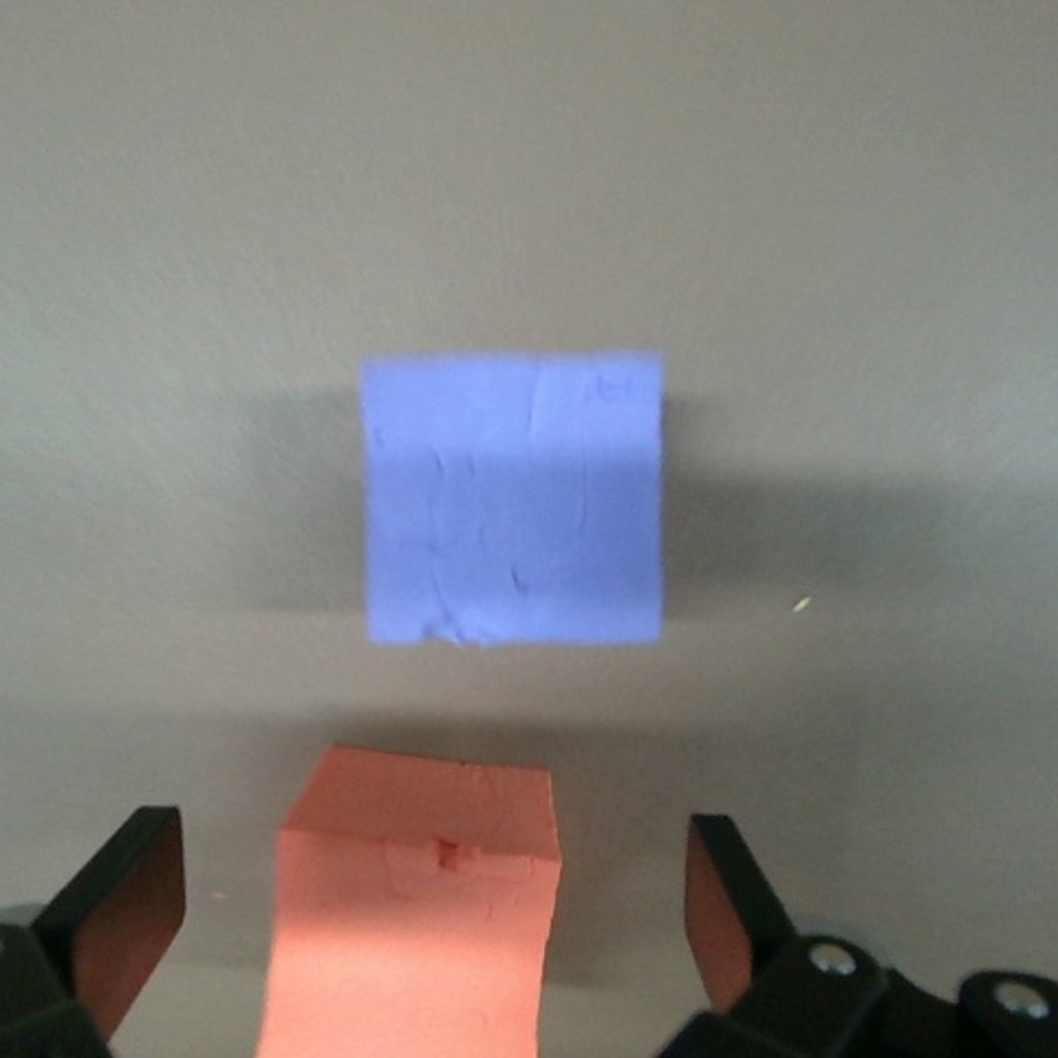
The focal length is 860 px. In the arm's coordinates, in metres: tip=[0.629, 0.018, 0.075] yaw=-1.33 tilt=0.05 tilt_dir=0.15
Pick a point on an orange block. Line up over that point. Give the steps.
Orange block: at (419, 913)
Going straight down, the gripper lands at: (448, 774)
Offset right in the picture ≈ -0.006 m
Offset up in the picture ≈ -0.019 m
Picture right, in the arm's axes = (cos(yaw), sin(yaw)) = (cos(-1.33), sin(-1.33)) = (0.238, -0.971)
Picture up, in the arm's axes = (-sin(yaw), cos(yaw)) = (0.971, 0.238)
Move = offset right × picture right + offset up × picture up = -0.006 × (0.238, -0.971) + (-0.019) × (0.971, 0.238) = (-0.020, 0.001) m
Target = tip + move = (0.629, 0.018) + (-0.020, 0.001) = (0.609, 0.019) m
Distance to move = √((-0.020)² + 0.001²) = 0.02002 m
Lined up before the move (within 0.02 m)? 0.02002 ≥ 0.02, so no
